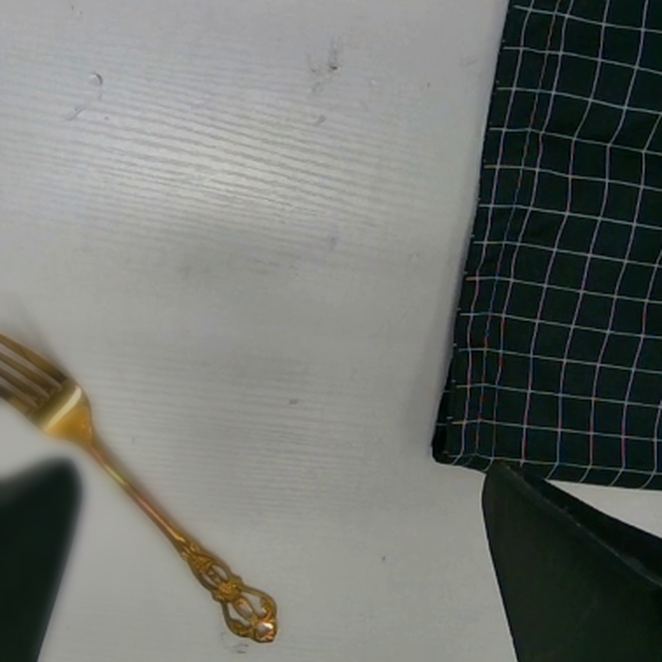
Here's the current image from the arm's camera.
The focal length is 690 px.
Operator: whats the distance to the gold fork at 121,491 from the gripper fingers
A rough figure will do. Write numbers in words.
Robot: Nineteen centimetres
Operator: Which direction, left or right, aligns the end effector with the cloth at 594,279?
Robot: Right
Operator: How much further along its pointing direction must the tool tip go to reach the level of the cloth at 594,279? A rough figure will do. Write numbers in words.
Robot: Sixteen centimetres
